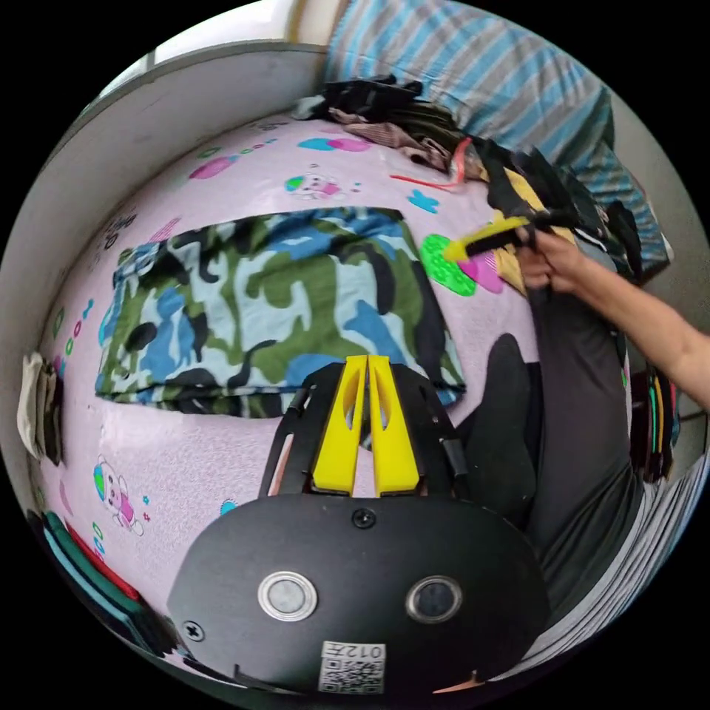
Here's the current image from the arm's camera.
i need the depth for the point at (208, 255)
Give it in centimeters. Tell me briefly.
Answer: About 25.7cm from the camera.
What is the distance between the camera and the point at (280, 316) (centimeters)? Tell me briefly.
Answer: Around 25.4cm.
How far from the point at (208, 255) is the point at (197, 268) (centimeters)? Tell me briefly.
Answer: Estimated: 2.7cm.
How big is the depth gap between the point at (401, 228) and the point at (199, 330) (centimeters)? Tell me briefly.
Answer: Something like 9.4cm.
